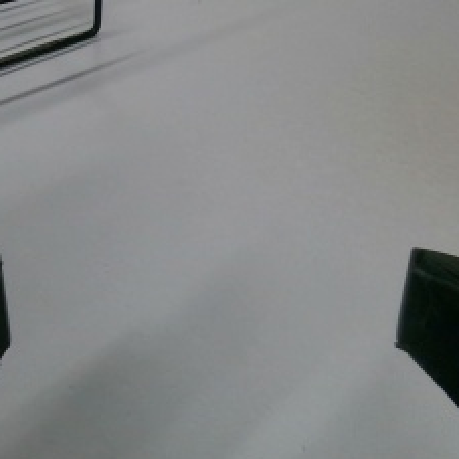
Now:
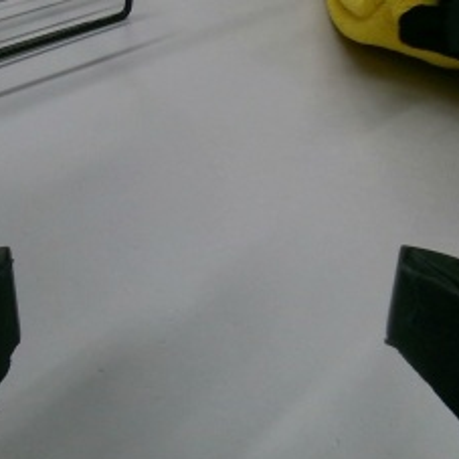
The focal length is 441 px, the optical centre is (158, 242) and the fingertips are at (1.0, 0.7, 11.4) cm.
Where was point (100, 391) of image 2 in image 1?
[93, 399]
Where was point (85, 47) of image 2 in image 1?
[56, 65]
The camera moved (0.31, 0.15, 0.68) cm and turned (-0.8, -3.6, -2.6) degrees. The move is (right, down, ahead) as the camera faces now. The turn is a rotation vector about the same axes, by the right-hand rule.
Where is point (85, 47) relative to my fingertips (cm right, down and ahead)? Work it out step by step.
Match in image 1: (56, 65)
Lens distortion: small
Without the rotation = (56, 65) rotated by (0.8, 3.6, 2.6) degrees = (92, 56)
Parallax in y = 56 − 47 = 9 px, too small to triangulate
Depth ≈ 22.9 cm
Right of the camera = (x − centre x) × depth / focal length = (85 − 158) × 22.9 / 441 = -3.8 cm
Down from the camera = (y − centre y) × depth / focal length = (47 − 242) × 22.9 / 441 = -10.1 cm
From the fingertips = (right, down, depth) − fingertips = (-3.8, -10.1, 22.9) − (1.0, 0.7, 11.4) = (-4.8, -10.8, 11.5) cm
Is that point where the fingertips would close? no
